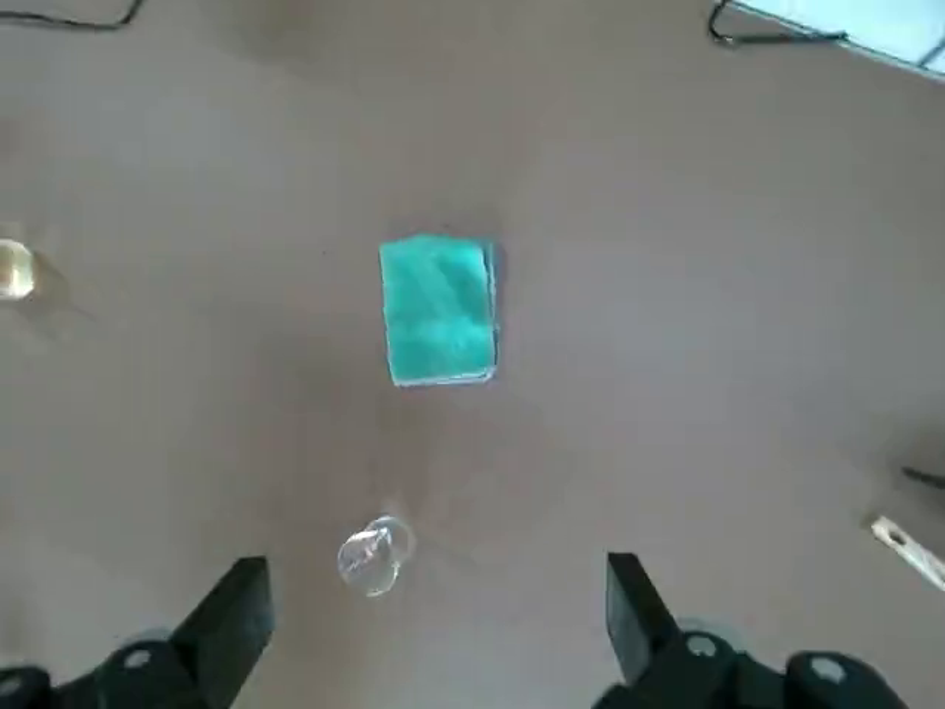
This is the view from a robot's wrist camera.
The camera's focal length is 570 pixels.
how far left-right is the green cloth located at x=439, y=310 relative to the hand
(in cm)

left by 2.9

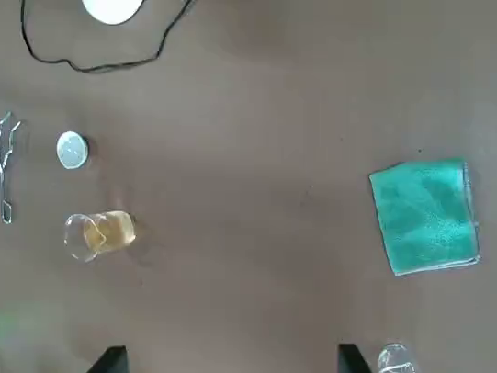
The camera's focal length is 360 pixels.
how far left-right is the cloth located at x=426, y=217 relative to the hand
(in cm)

right by 23.2

